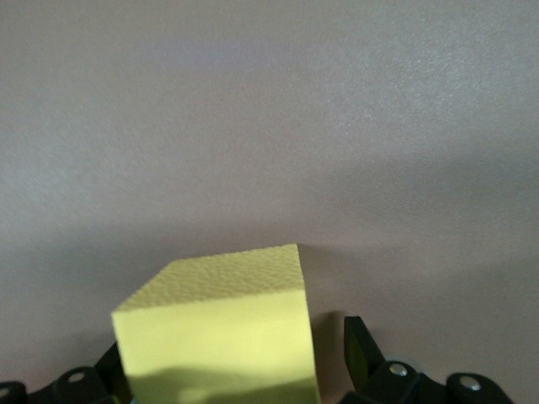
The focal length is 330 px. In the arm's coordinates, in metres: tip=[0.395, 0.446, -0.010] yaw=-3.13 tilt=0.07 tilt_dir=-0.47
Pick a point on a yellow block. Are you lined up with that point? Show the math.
Yellow block: pixel (219, 337)
Where the gripper would land: (249, 321)
Gap right in the picture: about -0.001 m
Gap up in the picture: about 0.026 m, after correcting for the viewing angle (in raw pixels, the point is below the landing spot)
Picture right, in the arm's axes = (cos(yaw), sin(yaw)) = (cos(-3.13), sin(-3.13)) = (-1.000, -0.012)
Picture up, in the arm's axes = (-sin(yaw), cos(yaw)) = (0.012, -1.000)
Move = gap right * picture right + gap up * picture up = -0.001 * (-1.000, -0.012) + 0.026 * (0.012, -1.000) = (0.001, -0.026) m
Goal = tip + move = (0.395, 0.446) + (0.001, -0.026) = (0.396, 0.420) m
Distance to move = sqrt(0.001^2 + (-0.026)^2) = 0.026 m
Lined up (within 0.02 m)? 0.026 >= 0.02, so no
